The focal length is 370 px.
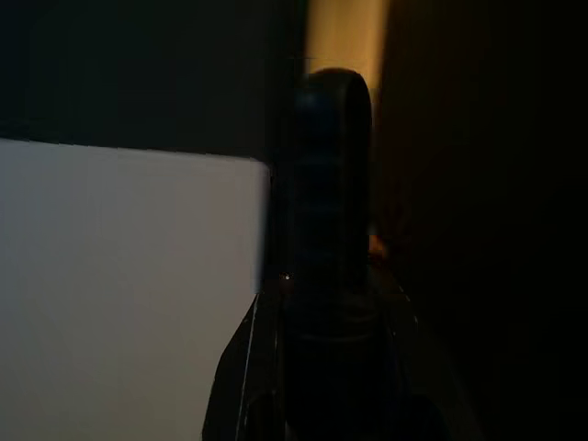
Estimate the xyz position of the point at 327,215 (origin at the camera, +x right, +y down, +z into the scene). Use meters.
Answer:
(0.007, 0.000, 0.074)

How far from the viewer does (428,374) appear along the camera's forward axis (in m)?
0.07

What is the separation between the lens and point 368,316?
0.08 meters

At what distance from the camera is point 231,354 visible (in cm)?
7.1

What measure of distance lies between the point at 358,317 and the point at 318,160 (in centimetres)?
3.3

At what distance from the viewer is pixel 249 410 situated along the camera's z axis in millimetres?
63

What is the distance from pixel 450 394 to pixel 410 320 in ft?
0.05

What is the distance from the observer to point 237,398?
0.06 meters

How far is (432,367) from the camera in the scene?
0.07 metres

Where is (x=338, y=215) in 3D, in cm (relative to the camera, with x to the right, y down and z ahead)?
(0.9, 0.0, 7.4)

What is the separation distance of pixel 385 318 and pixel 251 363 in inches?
1.10

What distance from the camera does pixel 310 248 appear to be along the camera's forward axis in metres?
0.08

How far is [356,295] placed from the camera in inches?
3.00

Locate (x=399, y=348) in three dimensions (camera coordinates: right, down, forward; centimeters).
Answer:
(2.0, 2.5, 7.0)

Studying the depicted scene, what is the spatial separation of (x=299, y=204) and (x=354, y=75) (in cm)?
2.8

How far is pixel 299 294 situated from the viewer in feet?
0.26
